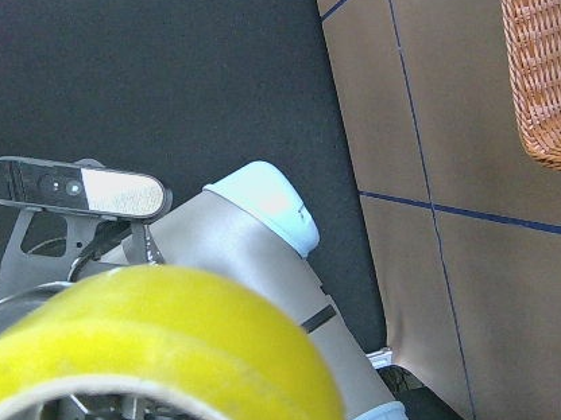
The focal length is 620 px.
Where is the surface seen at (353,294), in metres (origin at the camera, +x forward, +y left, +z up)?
(1.473, -0.171, -0.197)

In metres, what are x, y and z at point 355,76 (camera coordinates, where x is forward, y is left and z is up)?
(1.256, -0.150, 0.270)

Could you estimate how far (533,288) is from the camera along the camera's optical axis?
2.636 ft

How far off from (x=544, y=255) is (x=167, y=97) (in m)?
0.89

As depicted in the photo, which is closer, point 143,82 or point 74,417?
point 74,417

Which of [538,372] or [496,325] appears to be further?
[496,325]

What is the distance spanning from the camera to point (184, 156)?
1.40 meters

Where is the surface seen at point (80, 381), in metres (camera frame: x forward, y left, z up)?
(0.116, 0.038, -0.032)

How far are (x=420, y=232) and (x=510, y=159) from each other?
368 millimetres

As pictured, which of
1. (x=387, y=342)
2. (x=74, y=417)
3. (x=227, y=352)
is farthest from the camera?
(x=387, y=342)

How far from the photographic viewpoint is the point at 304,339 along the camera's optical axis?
147mm

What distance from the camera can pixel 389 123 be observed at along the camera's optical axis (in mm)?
1147

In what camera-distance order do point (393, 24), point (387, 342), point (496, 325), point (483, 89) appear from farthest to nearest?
point (387, 342) > point (393, 24) > point (496, 325) > point (483, 89)

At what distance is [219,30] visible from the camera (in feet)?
4.52

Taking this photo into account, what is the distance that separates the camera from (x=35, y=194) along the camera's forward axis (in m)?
0.27

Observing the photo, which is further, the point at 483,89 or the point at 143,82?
the point at 143,82

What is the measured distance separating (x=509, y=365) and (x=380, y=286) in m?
0.54

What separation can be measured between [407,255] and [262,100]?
0.48 meters

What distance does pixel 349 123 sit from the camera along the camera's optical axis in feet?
4.50

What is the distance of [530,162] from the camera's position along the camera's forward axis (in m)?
0.74

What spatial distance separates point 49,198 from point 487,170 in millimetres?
684

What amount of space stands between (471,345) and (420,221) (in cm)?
22.5

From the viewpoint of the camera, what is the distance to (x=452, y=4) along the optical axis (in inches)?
32.37
